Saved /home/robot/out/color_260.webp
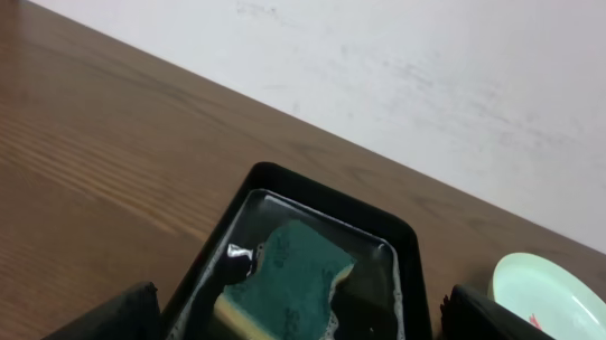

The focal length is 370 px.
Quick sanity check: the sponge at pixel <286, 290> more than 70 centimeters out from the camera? nope
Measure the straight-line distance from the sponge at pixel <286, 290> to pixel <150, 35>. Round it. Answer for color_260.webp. roughly 48 centimeters
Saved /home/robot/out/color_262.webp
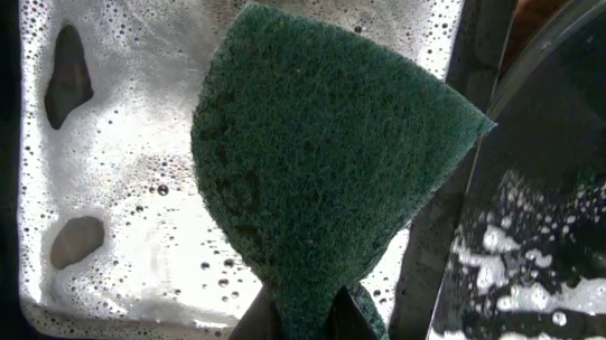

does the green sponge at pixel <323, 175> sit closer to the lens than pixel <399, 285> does yep
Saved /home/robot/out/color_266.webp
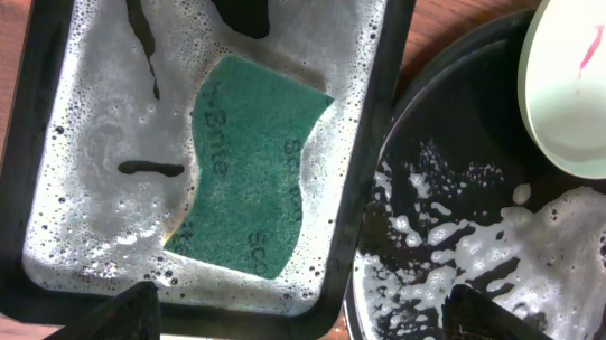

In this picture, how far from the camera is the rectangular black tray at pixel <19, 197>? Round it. roughly 19 centimeters
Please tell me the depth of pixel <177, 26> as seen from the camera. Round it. roughly 21 centimeters
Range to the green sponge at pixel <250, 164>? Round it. roughly 20 centimeters
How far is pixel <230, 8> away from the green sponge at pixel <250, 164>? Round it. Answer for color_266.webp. roughly 9 centimeters
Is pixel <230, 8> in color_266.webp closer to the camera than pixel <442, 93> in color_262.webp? nope
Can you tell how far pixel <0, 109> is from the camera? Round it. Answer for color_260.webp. roughly 36 centimeters
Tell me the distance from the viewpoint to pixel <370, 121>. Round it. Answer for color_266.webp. roughly 24 centimeters
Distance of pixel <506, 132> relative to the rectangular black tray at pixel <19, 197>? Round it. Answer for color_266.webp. roughly 32 centimeters
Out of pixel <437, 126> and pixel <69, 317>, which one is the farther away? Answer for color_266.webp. pixel <437, 126>
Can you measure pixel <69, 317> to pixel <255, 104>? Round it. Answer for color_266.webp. roughly 15 centimeters
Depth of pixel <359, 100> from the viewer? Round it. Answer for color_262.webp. roughly 7 centimeters
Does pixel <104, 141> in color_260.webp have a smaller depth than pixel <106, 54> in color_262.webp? nope
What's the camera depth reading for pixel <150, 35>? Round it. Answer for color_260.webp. roughly 57 centimeters
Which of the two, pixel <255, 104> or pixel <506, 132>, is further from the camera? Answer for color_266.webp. pixel <506, 132>
